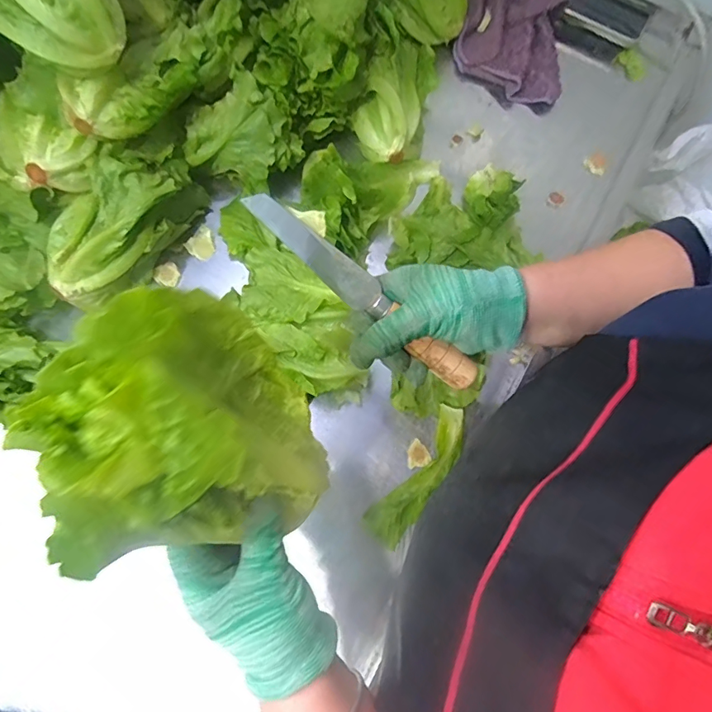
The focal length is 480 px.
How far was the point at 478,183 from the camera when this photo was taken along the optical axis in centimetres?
55.5

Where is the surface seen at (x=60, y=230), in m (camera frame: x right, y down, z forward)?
(-0.278, -0.118, 0.451)

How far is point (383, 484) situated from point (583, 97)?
0.531 m

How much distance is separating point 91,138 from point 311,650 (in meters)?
0.452

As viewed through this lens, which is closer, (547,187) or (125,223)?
(125,223)

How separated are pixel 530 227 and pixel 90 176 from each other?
45.3 cm

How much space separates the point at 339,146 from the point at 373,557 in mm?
450

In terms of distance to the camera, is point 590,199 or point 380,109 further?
point 590,199

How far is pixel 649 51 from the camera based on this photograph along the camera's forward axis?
668 mm

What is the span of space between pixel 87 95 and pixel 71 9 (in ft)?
0.207

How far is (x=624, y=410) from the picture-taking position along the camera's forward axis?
0.243m

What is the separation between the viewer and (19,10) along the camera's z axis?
0.353 metres

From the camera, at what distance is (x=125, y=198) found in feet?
1.487

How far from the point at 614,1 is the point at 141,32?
2.048 feet

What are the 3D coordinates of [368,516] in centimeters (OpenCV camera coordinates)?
(1.2, 15.1, 45.2)

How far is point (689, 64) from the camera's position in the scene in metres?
0.625

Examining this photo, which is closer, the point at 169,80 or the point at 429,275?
the point at 429,275

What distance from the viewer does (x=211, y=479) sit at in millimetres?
218

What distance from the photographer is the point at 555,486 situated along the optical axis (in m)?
0.243

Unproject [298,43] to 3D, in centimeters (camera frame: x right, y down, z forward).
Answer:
(-5.5, -29.8, 45.8)

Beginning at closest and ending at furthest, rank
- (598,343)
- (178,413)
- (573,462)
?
1. (178,413)
2. (573,462)
3. (598,343)

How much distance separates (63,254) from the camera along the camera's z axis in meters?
0.444

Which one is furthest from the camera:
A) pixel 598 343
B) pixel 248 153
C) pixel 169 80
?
pixel 248 153
